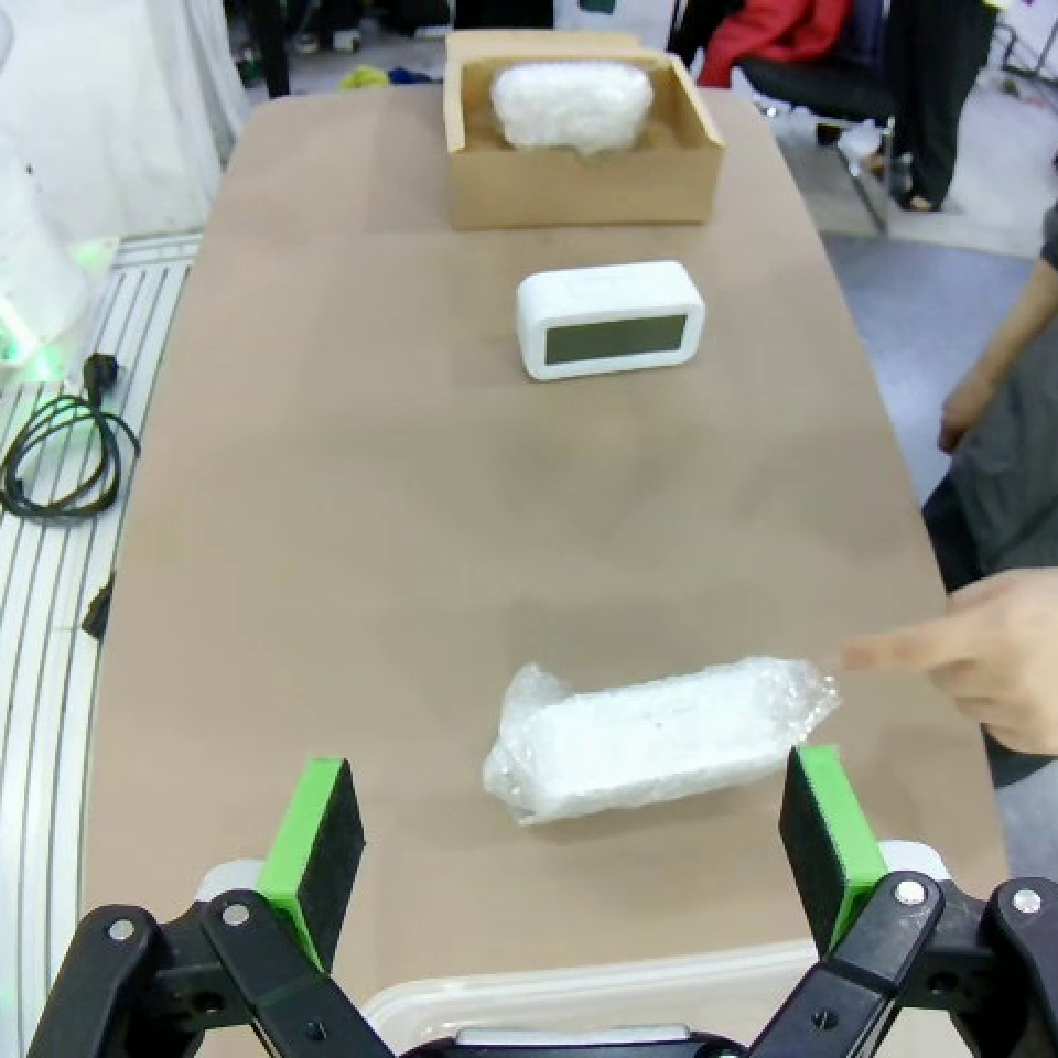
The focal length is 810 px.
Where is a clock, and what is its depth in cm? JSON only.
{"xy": [618, 318], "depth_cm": 56.7}
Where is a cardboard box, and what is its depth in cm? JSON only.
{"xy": [662, 181], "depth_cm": 66.8}
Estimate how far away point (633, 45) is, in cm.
76.4
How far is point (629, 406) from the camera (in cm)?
60.5
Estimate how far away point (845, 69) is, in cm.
185.5
